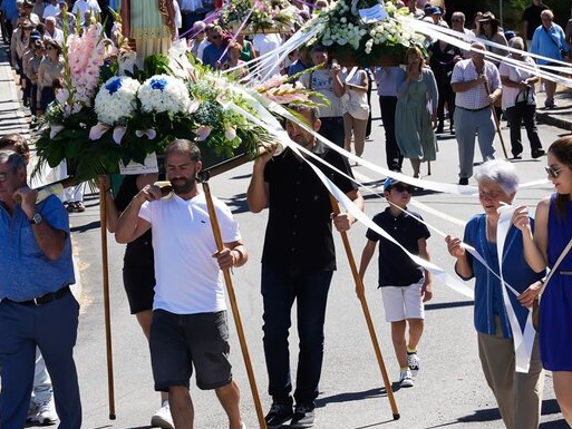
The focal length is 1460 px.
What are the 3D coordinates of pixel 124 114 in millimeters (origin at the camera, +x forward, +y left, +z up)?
(8980, 998, 620)

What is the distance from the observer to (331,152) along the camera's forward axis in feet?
33.6

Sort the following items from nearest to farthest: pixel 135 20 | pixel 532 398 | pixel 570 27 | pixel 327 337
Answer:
pixel 532 398 → pixel 135 20 → pixel 327 337 → pixel 570 27

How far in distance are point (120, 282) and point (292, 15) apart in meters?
7.79

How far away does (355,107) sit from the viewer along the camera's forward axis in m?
19.8

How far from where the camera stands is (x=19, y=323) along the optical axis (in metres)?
8.70

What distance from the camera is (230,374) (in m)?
8.59

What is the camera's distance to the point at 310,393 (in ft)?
31.8

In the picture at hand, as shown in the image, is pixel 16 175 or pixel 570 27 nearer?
pixel 16 175

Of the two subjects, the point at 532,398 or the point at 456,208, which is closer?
the point at 532,398

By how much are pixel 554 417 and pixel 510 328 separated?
1.43 m

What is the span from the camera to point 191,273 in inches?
336

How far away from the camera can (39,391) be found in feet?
33.3

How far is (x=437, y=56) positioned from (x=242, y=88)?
14204 mm

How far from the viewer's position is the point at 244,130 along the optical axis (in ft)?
30.3

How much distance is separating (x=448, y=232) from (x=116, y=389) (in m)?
5.85

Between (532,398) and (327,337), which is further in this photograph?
(327,337)

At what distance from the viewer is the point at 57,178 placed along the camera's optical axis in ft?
30.6

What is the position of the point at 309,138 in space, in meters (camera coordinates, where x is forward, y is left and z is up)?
(9.88, -0.16, 0.51)

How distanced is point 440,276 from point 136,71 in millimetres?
2420

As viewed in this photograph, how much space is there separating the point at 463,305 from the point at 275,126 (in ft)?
13.7

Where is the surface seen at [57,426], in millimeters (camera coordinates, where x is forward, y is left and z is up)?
(9649, 1516, -1406)

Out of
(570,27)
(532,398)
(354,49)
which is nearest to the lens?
(532,398)
